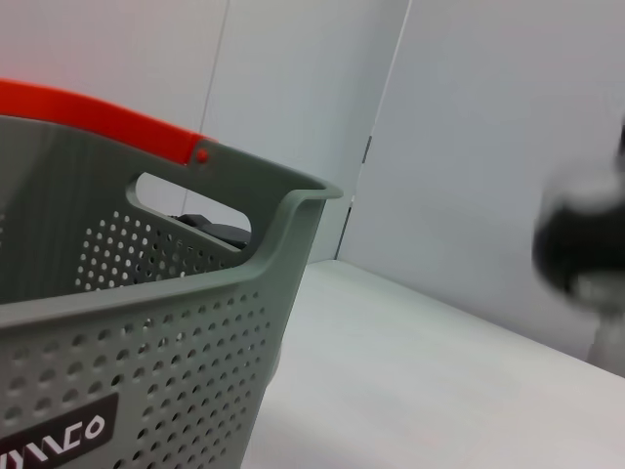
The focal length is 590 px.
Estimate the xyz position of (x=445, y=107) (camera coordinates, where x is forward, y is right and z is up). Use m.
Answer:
(0.880, 0.206, 0.192)

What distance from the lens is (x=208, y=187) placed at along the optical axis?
400mm

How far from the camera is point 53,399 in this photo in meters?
0.197

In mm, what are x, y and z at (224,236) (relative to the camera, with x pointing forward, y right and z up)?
(444, -61, 1)

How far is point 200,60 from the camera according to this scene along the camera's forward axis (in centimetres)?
56.2

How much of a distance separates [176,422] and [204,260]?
0.154 meters

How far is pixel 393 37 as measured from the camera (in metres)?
0.892

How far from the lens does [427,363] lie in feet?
2.098

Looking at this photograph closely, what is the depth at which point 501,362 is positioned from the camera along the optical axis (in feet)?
2.330

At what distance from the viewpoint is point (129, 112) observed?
0.425 meters

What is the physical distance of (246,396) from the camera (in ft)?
1.049

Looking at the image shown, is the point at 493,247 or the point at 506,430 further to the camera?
the point at 493,247

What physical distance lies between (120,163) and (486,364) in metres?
0.470

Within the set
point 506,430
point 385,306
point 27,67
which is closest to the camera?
point 27,67

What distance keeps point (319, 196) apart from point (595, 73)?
65.7 cm

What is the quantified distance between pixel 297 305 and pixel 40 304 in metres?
0.535

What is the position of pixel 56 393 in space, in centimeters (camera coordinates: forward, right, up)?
(19.7, -8.2, -5.1)

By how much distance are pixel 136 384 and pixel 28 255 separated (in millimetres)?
255

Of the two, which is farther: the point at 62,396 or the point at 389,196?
the point at 389,196

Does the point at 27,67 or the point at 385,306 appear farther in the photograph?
the point at 385,306

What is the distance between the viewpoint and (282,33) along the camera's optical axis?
656 millimetres

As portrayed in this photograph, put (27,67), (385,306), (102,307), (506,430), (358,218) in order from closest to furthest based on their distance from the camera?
1. (102,307)
2. (27,67)
3. (506,430)
4. (385,306)
5. (358,218)

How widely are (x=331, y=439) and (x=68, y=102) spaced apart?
310 millimetres
